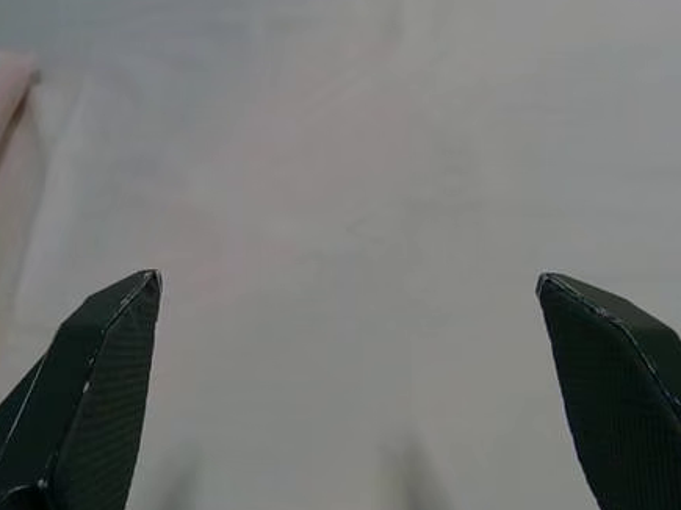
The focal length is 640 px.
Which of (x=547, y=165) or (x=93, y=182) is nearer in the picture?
(x=547, y=165)

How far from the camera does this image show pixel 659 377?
8.1 centimetres

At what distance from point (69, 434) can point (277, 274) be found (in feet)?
0.758

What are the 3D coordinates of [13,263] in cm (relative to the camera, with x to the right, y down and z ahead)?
(-20.5, 0.6, 38.6)

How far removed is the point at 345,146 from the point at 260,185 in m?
0.052

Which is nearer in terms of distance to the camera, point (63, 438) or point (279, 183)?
point (63, 438)

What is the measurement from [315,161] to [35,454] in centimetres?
29.7

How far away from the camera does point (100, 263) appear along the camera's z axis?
13.92 inches

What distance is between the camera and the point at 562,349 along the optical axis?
0.109 meters

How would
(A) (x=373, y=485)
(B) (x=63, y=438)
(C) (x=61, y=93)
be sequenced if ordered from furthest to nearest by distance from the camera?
(C) (x=61, y=93) → (A) (x=373, y=485) → (B) (x=63, y=438)

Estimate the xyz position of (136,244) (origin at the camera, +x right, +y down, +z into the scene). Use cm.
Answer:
(-11.6, -0.6, 35.4)

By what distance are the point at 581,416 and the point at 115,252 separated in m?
0.304

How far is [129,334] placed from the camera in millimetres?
93

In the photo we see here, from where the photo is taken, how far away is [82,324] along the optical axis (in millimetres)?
86

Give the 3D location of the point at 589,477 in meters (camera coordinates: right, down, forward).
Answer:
(0.036, 0.033, 0.099)

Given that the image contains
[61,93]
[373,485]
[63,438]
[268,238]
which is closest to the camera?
[63,438]

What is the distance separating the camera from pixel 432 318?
10.30 inches

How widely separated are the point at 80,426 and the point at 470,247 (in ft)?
0.738

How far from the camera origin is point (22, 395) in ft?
0.246

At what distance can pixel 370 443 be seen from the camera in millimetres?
231

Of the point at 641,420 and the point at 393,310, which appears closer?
the point at 641,420

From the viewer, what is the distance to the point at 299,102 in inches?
15.85

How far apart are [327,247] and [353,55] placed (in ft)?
0.577
